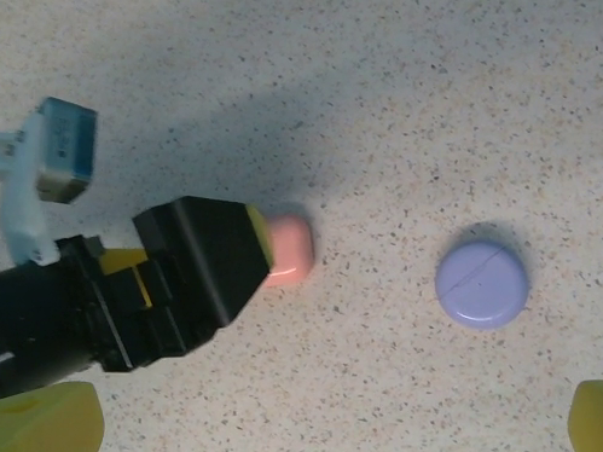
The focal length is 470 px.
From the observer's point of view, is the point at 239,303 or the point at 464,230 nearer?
the point at 239,303

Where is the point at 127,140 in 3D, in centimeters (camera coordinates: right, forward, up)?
(-14.1, 39.1, 6.9)

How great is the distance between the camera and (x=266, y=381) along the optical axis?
1.023 feet

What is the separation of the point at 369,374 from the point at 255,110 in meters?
0.199

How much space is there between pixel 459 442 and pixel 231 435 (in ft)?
0.486

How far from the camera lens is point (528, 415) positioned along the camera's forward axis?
0.810 ft

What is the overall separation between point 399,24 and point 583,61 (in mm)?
115

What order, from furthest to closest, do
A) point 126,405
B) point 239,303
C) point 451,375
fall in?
1. point 126,405
2. point 451,375
3. point 239,303

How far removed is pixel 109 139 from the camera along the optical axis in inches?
15.73

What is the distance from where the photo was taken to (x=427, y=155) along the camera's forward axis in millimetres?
291

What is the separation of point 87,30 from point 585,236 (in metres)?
0.429

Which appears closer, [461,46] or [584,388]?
[584,388]

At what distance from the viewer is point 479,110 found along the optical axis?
0.282 metres

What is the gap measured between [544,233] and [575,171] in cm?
3.9

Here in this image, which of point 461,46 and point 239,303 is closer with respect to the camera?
point 239,303

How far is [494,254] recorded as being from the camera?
0.247m

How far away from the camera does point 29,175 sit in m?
0.202

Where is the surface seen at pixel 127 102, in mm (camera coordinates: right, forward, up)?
(-143, 398, 102)

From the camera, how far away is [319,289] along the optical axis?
306 mm

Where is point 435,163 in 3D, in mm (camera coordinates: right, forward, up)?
(83, 288, 38)

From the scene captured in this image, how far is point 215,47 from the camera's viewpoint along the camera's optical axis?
14.54 inches

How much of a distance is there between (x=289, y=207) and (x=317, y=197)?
21 millimetres

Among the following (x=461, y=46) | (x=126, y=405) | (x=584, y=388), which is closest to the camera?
(x=584, y=388)
